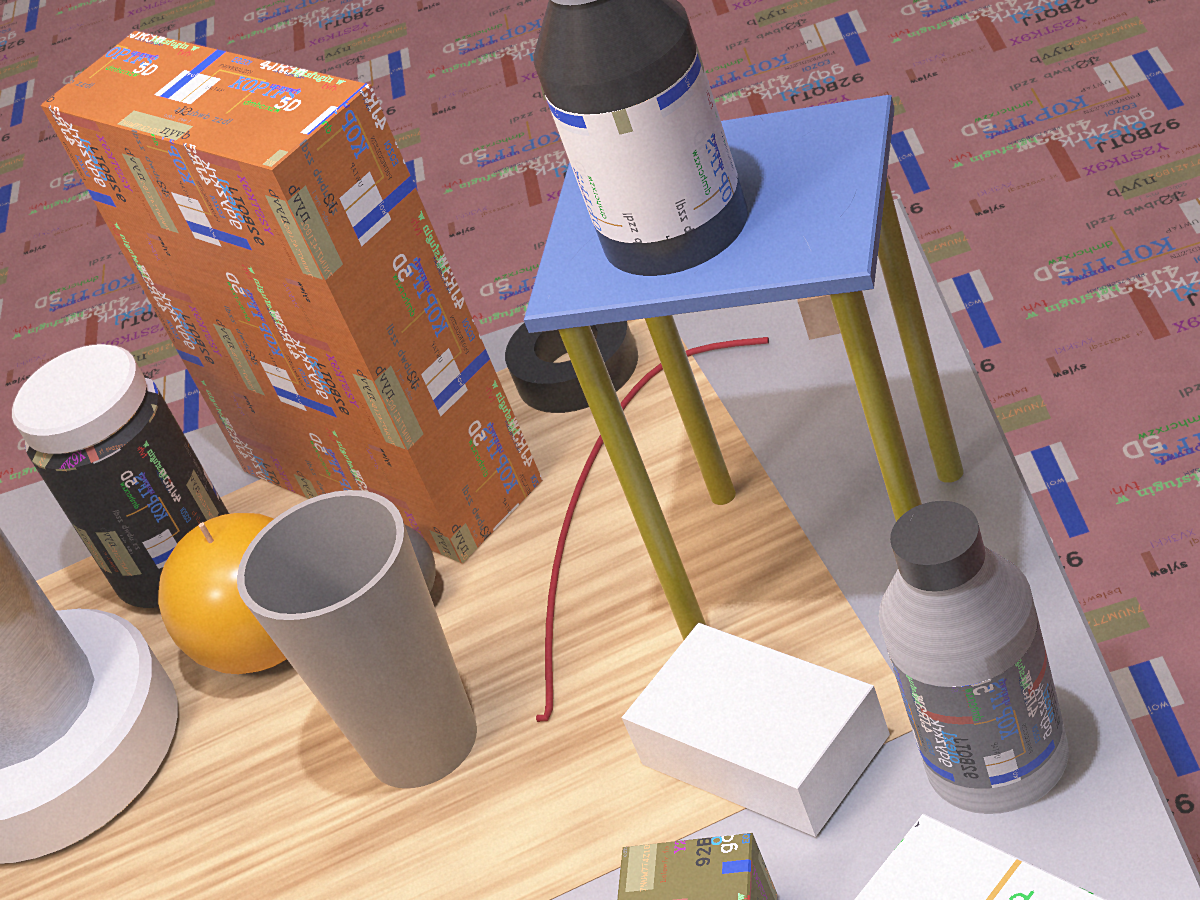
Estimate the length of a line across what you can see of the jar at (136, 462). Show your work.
Physical size ~ 6.3 cm
Opposite edges: (63, 509), (183, 433)
Apparent size = sqrt((183 - 63)**2 + (509 - 433)**2) = 142 px
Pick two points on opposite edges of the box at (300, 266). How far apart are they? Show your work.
Physical size ~ 26.0 cm
Opposite edges: (175, 40), (464, 561)
Apparent size = sqrt((464 - 175)**2 + (561 - 40)**2) = 596 px
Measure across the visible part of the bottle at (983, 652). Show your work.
Physical size ~ 5.2 cm
Opposite edges: (896, 679), (1041, 635)
Apparent size = sqrt((1041 - 896)**2 + (679 - 635)**2) = 152 px
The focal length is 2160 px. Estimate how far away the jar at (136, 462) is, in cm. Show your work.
Depth = focal length * physical size / apparent size = 2160 * 6.3 / 142 = 95.8 cm
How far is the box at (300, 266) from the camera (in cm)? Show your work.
Depth = focal length * physical size / apparent size = 2160 * 26.0 / 596 = 94.2 cm
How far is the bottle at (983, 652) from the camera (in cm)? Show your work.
Depth = focal length * physical size / apparent size = 2160 * 5.2 / 152 = 73.9 cm
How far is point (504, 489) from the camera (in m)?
0.98
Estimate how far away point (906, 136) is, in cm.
230.6
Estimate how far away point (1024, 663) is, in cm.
74.2
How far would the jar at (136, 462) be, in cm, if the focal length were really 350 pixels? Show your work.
Depth = focal length * physical size / apparent size = 350 * 6.3 / 142 = 15.5 cm
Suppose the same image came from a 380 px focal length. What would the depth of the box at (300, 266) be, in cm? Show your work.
Depth = focal length * physical size / apparent size = 380 * 26.0 / 596 = 16.6 cm
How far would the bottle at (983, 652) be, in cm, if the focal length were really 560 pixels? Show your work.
Depth = focal length * physical size / apparent size = 560 * 5.2 / 152 = 19.2 cm
